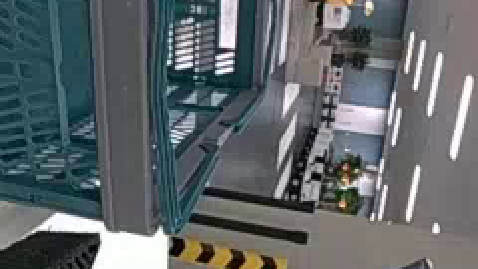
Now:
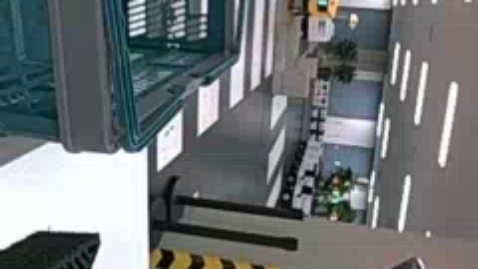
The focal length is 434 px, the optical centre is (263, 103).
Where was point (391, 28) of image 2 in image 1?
[407, 16]
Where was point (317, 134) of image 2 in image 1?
[328, 120]
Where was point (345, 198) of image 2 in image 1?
[354, 185]
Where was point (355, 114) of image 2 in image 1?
[367, 101]
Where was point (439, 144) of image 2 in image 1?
[451, 137]
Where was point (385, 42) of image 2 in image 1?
[400, 30]
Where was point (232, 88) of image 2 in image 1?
hidden
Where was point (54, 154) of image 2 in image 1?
hidden
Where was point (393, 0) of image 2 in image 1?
out of view
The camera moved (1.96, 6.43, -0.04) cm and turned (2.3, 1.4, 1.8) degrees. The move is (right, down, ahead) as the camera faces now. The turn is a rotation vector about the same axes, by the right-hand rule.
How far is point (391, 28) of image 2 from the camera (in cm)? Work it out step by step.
Match in image 1: (407, 16)
Lens distortion: small
Without the rotation = (407, 16) rotated by (-2.3, -1.4, -1.8) degrees = (392, 30)
Disparity in y = 30 - 28 = 2 px, too small to triangulate
Estimated depth ~ 1108.2 cm
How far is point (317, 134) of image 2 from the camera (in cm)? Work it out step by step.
Match in image 1: (328, 120)
Lens distortion: small
Without the rotation = (328, 120) rotated by (-2.3, -1.4, -1.8) degrees = (318, 136)
Disparity in y = 136 - 134 = 2 px, too small to triangulate
Estimated depth ~ 1193.3 cm
